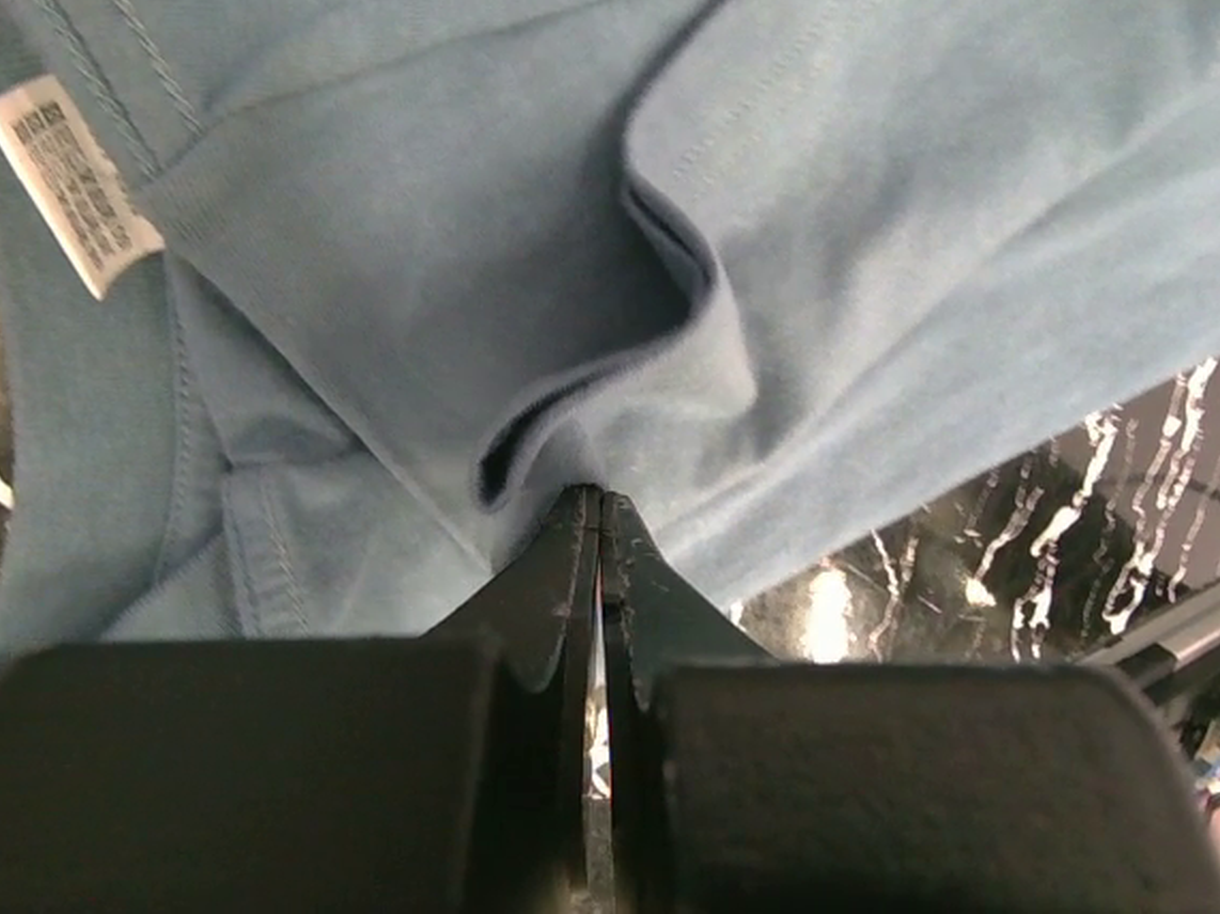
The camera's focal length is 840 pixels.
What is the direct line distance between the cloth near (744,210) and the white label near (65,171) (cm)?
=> About 10.8 centimeters
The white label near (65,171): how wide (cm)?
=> About 1.1 centimeters
